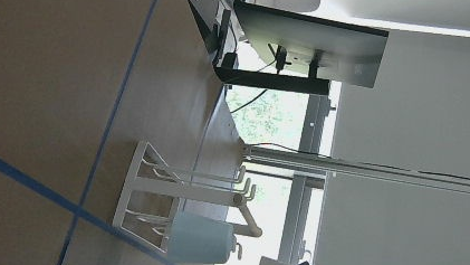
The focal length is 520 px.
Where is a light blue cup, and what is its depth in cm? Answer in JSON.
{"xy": [201, 239], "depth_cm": 72.4}
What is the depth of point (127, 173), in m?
0.752
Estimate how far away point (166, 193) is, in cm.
74.0
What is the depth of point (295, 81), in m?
1.267
